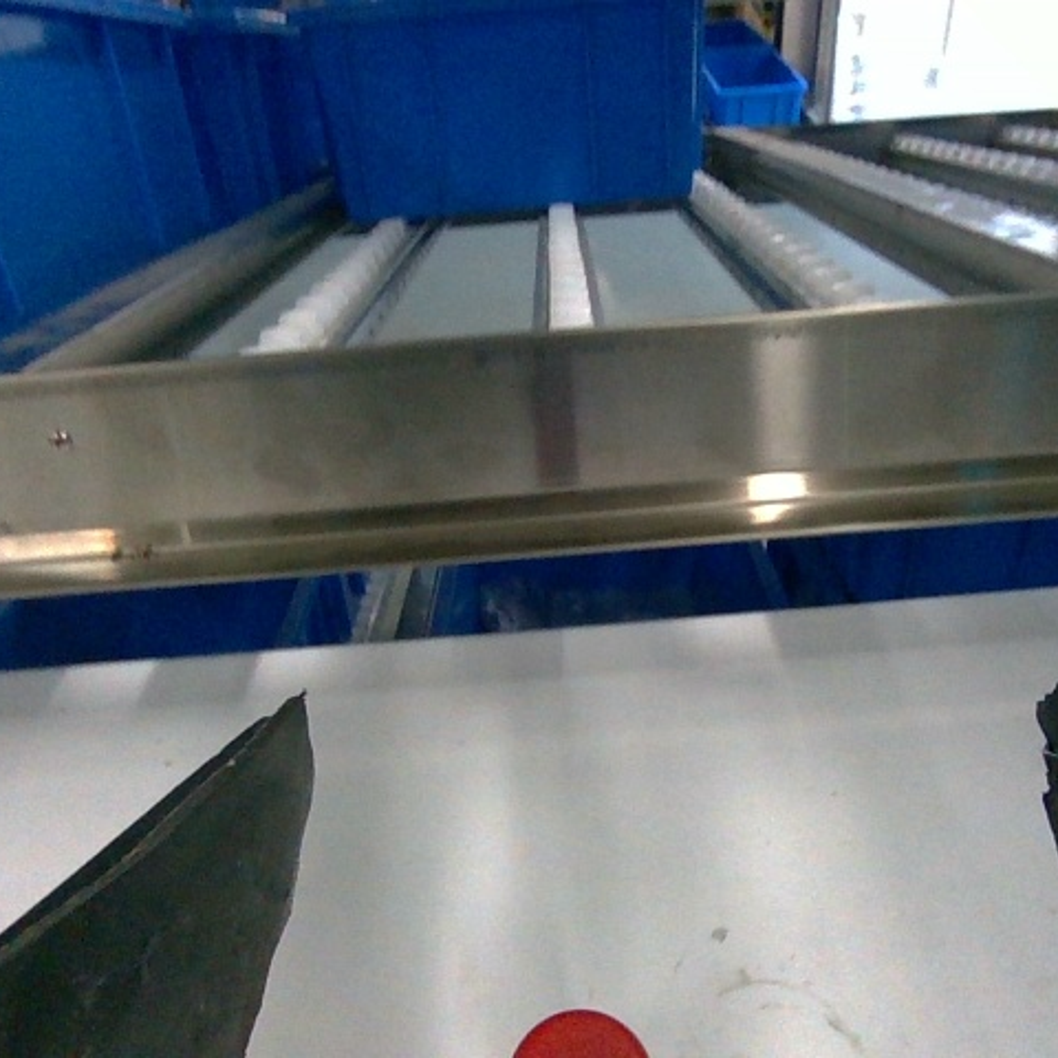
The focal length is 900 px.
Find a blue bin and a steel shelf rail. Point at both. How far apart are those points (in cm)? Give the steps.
Blue bin: pixel (558, 100), depth ~ 75.6 cm
Steel shelf rail: pixel (142, 483), depth ~ 35.0 cm
Offset across the image ~ 38.6 cm
Depth offset = 75.6 - 35.0 = 40.6 cm
Distance = sqrt(offset across the image**2 + depth offset**2) = sqrt(38.6**2 + 40.6**2) = 56.0 cm
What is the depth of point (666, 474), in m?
0.36
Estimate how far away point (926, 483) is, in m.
0.37
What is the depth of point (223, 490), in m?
0.35
